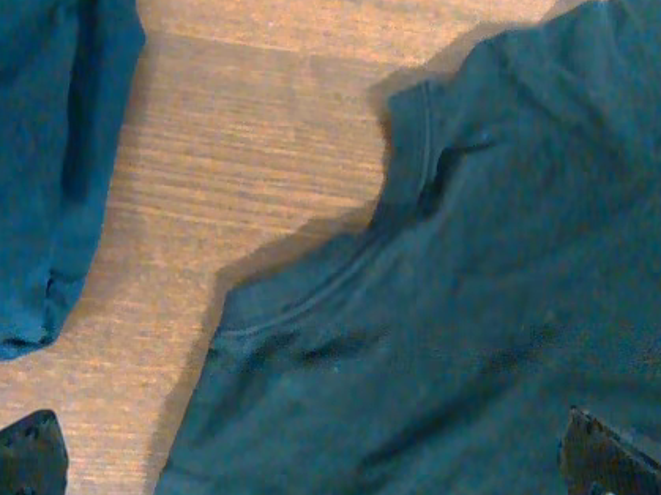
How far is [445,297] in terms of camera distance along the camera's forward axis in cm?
27.0

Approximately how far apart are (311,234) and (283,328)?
0.170ft

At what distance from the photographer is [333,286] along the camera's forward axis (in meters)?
0.261

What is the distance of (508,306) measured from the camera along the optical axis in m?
0.274

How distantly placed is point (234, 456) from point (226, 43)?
0.714ft

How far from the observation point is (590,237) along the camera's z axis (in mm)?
288

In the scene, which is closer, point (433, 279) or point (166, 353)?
point (166, 353)

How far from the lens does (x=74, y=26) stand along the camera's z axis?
0.246m

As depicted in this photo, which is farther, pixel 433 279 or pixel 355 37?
pixel 355 37

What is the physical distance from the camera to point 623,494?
0.256 ft

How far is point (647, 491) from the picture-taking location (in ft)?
0.238

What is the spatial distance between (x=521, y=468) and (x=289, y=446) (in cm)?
11.7

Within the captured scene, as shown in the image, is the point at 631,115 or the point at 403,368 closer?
the point at 403,368

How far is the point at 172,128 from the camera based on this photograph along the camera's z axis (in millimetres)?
271

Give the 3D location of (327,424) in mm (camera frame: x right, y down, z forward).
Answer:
(-2, 86, 247)

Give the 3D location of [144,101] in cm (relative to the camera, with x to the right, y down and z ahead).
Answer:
(-10.0, -7.8, 27.2)

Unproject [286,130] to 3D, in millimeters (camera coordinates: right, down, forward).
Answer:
(-24, -64, 280)

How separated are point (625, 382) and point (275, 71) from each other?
253mm

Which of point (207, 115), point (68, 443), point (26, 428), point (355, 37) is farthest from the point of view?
point (355, 37)

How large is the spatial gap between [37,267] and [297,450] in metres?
0.143

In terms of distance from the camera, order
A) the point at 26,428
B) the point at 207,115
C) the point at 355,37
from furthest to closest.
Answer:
1. the point at 355,37
2. the point at 207,115
3. the point at 26,428

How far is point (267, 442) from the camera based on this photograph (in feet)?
0.790

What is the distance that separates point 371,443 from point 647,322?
6.57 inches
